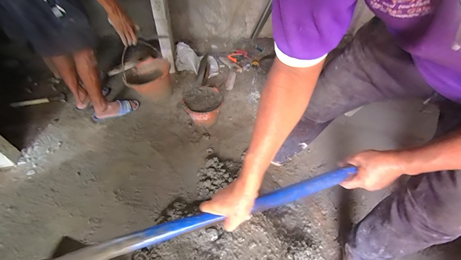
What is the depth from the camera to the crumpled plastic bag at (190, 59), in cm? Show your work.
Edges: (182, 41), (182, 71)
Physical span parallel to the image plane ~ 21.9 cm
Apparent span = 71 - 41 = 30 px
Focal length ~ 200 px
Distance = focal length * physical span / apparent span = 200 * 21.9 / 30 = 146.0 cm
